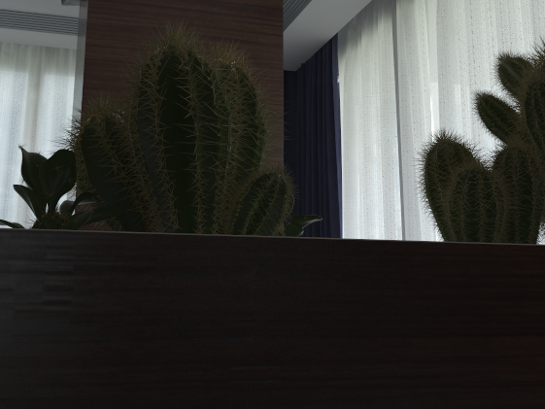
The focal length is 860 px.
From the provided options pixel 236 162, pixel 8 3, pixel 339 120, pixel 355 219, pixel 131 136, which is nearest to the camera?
pixel 131 136

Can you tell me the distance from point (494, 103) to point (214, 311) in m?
0.37

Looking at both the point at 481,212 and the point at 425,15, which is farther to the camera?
the point at 425,15

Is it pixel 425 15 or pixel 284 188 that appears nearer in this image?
pixel 284 188

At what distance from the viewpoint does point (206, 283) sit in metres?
0.56

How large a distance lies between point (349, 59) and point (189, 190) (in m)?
4.15

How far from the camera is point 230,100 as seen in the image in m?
0.69

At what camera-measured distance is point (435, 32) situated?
3.73 m

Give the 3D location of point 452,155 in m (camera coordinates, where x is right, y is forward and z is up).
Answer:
(0.16, 0.74, 0.04)

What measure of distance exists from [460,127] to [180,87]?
3050mm

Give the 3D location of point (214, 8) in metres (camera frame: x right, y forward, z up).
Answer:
(-0.24, 3.46, 0.80)

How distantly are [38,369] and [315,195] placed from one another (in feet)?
14.2

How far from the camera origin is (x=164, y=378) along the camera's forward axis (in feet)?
1.79

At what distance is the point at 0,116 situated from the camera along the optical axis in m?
4.84

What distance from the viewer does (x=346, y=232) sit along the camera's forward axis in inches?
179

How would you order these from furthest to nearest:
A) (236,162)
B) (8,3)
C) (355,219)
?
(355,219) → (8,3) → (236,162)

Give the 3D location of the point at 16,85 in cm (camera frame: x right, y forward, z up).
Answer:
(-142, 482, 66)

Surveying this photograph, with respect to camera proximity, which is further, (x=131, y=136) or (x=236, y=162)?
(x=236, y=162)

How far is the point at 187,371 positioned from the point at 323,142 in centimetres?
424

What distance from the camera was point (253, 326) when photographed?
569mm

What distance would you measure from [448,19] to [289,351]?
10.6 feet

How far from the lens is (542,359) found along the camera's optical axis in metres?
0.63

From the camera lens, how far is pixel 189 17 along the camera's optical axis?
3421mm
